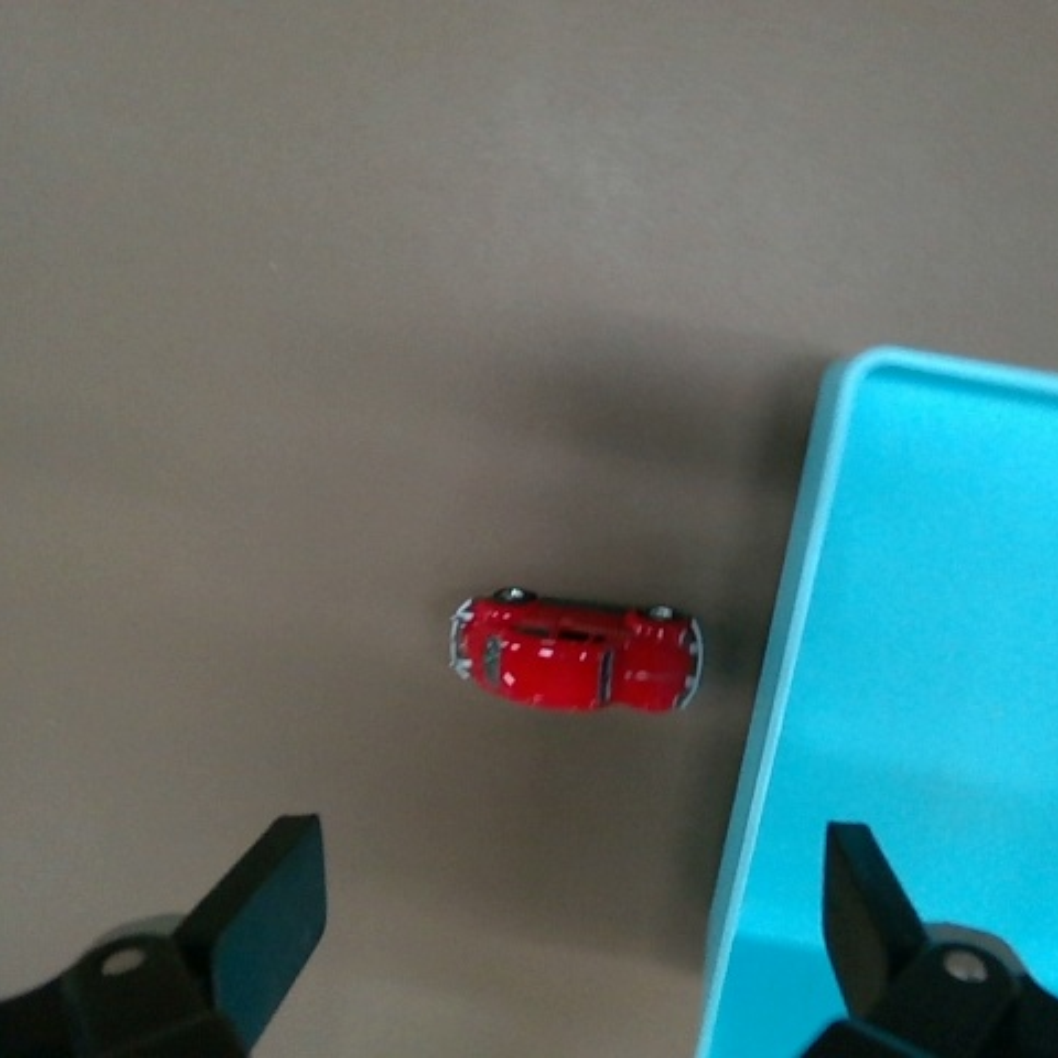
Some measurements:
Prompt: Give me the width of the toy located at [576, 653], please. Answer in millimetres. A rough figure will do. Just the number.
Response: 47

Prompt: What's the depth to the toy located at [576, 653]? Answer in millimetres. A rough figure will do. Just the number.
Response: 365

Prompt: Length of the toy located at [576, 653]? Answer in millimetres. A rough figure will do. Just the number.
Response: 114

